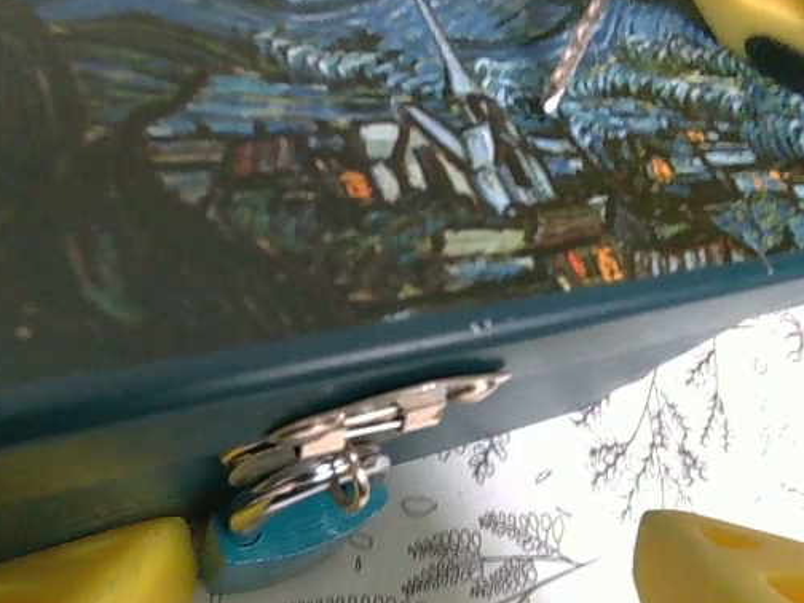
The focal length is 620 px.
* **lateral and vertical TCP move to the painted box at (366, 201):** left by 0.2 in, then up by 2.2 in
